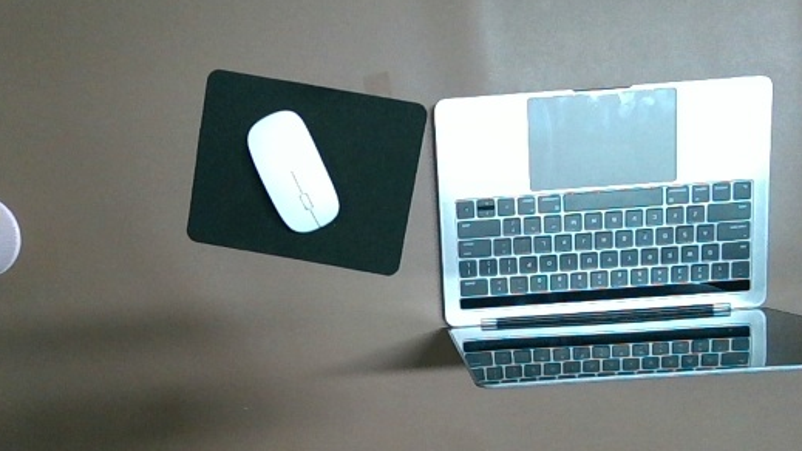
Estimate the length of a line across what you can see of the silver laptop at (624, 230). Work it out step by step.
Physical size ≈ 30.2 cm
Endpoints: (441, 243), (766, 221)
Apparent size = √((766 - 441)² + (243 - 221)²) = 326 px
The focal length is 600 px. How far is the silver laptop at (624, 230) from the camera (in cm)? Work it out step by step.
Depth = focal length × physical size / apparent size = 600 × 30.2 / 326 = 55.6 cm
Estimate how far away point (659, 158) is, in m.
0.545
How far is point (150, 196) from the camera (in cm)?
57.0
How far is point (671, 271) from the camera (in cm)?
55.9
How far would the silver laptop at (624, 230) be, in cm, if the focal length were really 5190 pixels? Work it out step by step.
Depth = focal length × physical size / apparent size = 5190 × 30.2 / 326 = 480.8 cm
